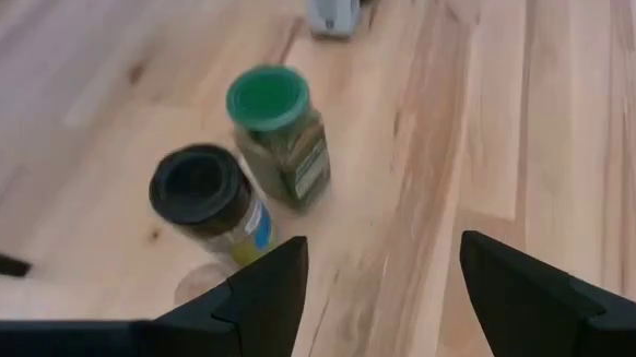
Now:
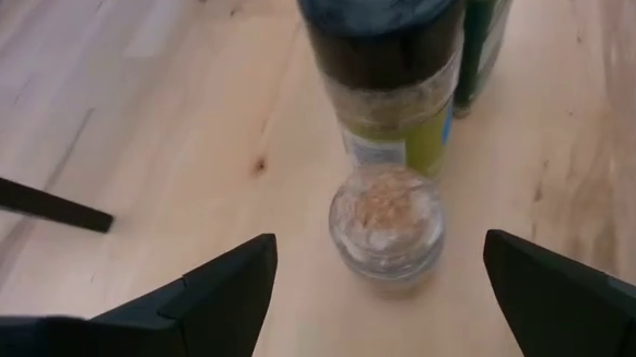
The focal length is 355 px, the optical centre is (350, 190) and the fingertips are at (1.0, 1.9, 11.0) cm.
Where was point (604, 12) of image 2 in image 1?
[413, 148]
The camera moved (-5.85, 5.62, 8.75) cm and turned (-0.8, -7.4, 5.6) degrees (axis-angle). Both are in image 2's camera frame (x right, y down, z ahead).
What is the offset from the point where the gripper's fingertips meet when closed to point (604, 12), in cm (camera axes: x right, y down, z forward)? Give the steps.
Match in image 1: (413, 148)
Lens distortion: small
Corrected for the turn = (413, 148) rotated by (0.8, 7.4, -5.6) degrees = (457, 133)
Shift in x = 457 − 604 = -147 px
Pixels from centre = 457 − 350 = 107 px
Depth = (focal length × move right − pixels from centre × move ahead) ÷ shift = (355 × (-5.85) − 107 × 8.75) ÷ (-147) = (-2076.75 − 936.25) ÷ (-147) = -3013 ÷ (-147) = 20.5 cm
Right of the camera ≈ 14.9 cm
Down from the camera ≈ -10.4 cm
Offset = (right, down, depth) − fingertips = (14.9, -10.4, 20.5) − (1.0, 1.9, 11.0) = (13.9, -12.3, 9.5) cm
Is that point where the fingertips would close? no
